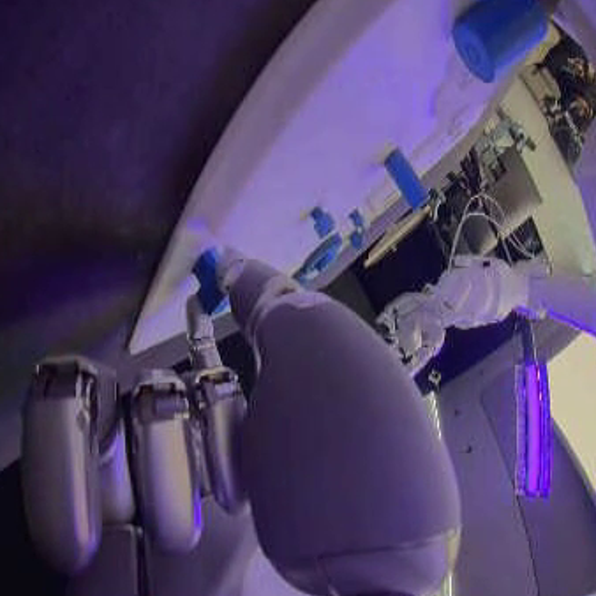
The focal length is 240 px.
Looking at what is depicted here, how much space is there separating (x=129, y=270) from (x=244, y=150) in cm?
7.1

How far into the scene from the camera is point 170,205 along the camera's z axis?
0.299 feet

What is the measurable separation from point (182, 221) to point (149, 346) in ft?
0.364

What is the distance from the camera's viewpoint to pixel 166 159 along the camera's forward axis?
0.243 ft

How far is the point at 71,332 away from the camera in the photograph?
0.287 feet

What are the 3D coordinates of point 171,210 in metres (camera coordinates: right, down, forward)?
(-0.054, -0.033, 0.094)

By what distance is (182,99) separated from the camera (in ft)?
0.203

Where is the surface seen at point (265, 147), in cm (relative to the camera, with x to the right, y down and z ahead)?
(-1.0, -4.4, 8.0)

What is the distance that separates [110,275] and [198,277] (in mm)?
47

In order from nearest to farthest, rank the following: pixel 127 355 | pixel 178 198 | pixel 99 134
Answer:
pixel 99 134 < pixel 178 198 < pixel 127 355

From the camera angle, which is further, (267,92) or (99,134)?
(267,92)

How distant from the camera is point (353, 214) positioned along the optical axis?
0.916 ft

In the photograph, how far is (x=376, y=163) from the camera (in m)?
0.157

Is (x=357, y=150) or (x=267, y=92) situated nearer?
(x=267, y=92)

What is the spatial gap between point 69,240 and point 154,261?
0.049m

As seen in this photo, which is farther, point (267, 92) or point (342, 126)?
point (342, 126)

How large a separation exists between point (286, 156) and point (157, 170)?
0.049 m

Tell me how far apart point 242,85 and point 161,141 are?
1.26 inches

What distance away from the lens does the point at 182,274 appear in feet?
0.409

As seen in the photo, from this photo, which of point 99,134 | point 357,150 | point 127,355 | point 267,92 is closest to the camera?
point 99,134

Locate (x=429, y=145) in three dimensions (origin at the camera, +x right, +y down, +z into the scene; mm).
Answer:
(148, -140, 235)

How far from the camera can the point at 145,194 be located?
77 millimetres

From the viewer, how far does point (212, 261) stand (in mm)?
121
